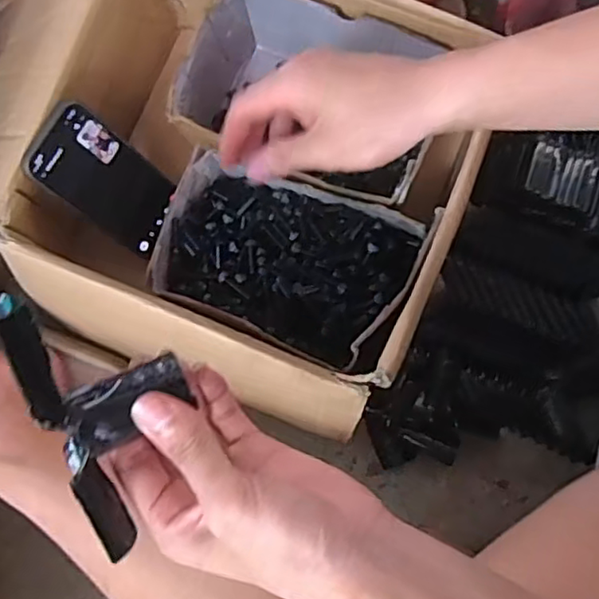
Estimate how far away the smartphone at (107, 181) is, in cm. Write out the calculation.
Edge pixels: (41, 131), (162, 223)
Physical size parallel to the image plane ≈ 12.7 cm
Size in pixels = √((162 − 41)² + (223 − 131)²) = 152 px
Focal length ≈ 630 px
Distance = focal length × physical size / size in pixels = 630 × 12.7 / 152 = 52.6 cm
